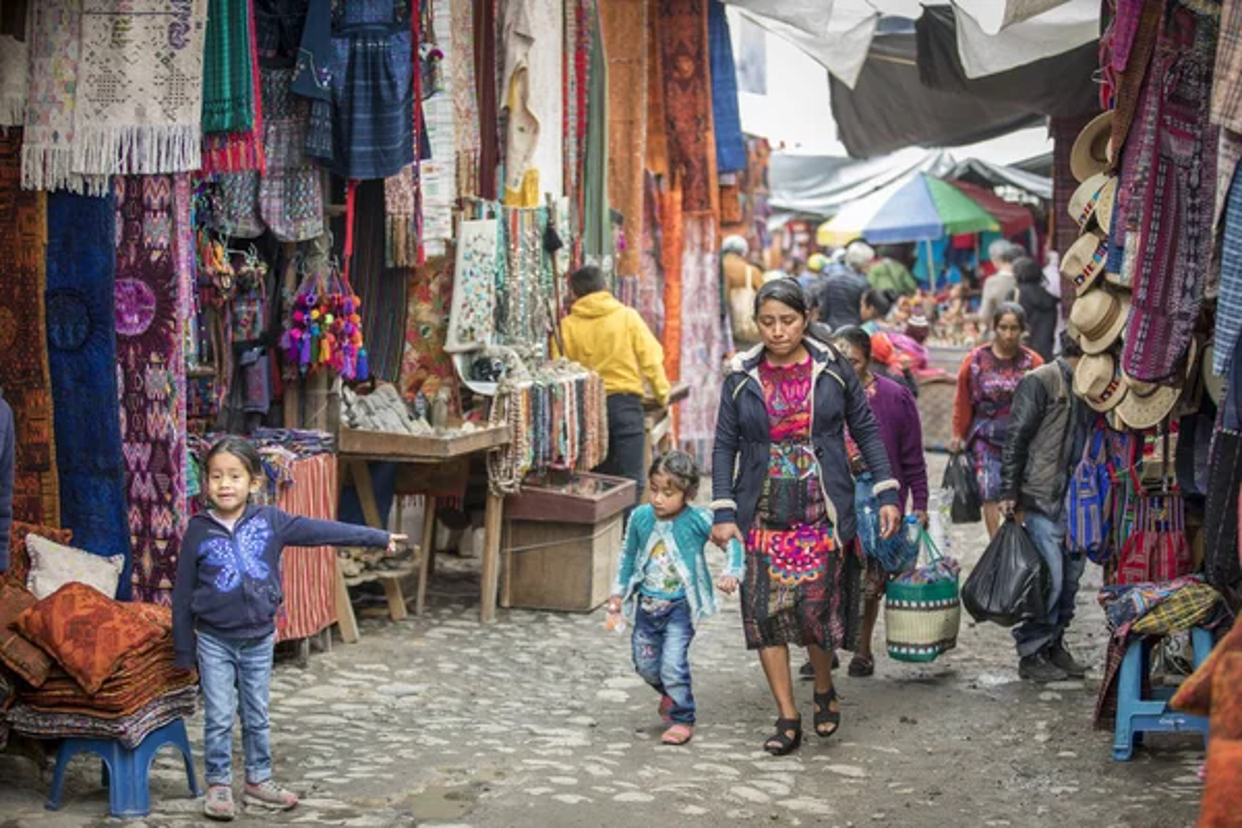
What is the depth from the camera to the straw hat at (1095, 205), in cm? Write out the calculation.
Edge pixels: (1103, 172), (1103, 231)
Physical span parallel to the image plane: about 23.1 cm
Span in pixels = 231 - 172 = 59 px
Focal length: about 1800 px
Depth = focal length * physical span / span in pixels = 1800 * 23.1 / 59 = 704.7 cm
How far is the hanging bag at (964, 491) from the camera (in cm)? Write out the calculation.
Edge pixels: (953, 451), (968, 523)
Physical span parallel to the image plane: about 41.3 cm
Span in pixels = sqrt((968 - 953)^2 + (523 - 451)^2) = 74 px
Depth = focal length * physical span / span in pixels = 1800 * 41.3 / 74 = 1004.6 cm
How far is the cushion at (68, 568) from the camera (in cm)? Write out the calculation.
Edge pixels: (25, 544), (123, 569)
Physical span parallel to the image plane: about 35.8 cm
Span in pixels = sqrt((123 - 25)^2 + (569 - 544)^2) = 101 px
Depth = focal length * physical span / span in pixels = 1800 * 35.8 / 101 = 638.0 cm
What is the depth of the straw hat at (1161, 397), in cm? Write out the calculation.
Edge pixels: (1196, 338), (1121, 426)
Physical span parallel to the image plane: about 43.3 cm
Span in pixels = sqrt((1196 - 1121)^2 + (426 - 338)^2) = 116 px
Depth = focal length * physical span / span in pixels = 1800 * 43.3 / 116 = 671.9 cm
